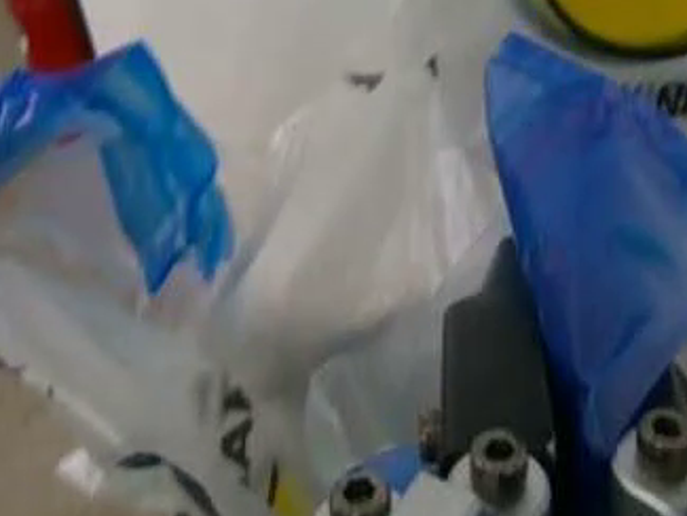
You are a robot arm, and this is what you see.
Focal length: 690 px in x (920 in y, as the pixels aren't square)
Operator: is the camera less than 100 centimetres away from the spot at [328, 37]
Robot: yes
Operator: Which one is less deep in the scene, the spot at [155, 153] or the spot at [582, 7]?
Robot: the spot at [155, 153]
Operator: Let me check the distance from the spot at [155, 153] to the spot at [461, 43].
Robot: approx. 22.3 centimetres
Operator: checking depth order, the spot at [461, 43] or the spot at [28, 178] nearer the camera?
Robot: the spot at [28, 178]
